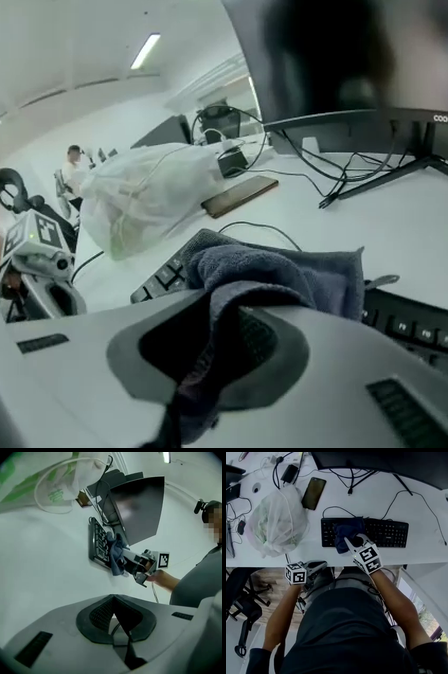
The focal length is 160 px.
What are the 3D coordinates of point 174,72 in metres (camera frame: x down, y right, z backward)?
(-3.940, -1.267, -3.020)

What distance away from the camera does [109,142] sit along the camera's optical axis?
121.00 inches

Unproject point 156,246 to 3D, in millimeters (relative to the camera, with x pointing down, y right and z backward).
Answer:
(41, -120, -269)

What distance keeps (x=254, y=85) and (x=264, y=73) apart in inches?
1.13

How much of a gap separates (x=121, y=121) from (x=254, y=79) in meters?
4.565

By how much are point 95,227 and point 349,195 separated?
436mm

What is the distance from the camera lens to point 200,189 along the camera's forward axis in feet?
1.046

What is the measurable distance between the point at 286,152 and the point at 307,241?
0.321 m

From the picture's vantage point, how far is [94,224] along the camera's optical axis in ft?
0.810

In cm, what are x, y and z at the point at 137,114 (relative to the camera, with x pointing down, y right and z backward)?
(-287.0, -229.3, -333.1)

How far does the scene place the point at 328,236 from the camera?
6.73 inches

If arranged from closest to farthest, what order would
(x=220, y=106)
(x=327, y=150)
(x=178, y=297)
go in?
(x=178, y=297)
(x=327, y=150)
(x=220, y=106)

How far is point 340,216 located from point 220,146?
475mm

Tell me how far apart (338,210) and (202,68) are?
4241 mm

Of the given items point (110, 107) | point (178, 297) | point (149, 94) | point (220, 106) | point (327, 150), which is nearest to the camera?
point (178, 297)

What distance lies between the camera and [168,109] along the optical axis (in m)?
3.812

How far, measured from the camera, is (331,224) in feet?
0.606

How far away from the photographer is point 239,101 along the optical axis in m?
3.099

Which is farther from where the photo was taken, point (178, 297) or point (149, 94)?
point (149, 94)

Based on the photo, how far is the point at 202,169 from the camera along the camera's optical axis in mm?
318

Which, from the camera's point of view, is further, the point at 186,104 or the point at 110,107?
the point at 186,104

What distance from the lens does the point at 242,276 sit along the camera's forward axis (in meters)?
0.095

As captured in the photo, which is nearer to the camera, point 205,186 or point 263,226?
point 263,226
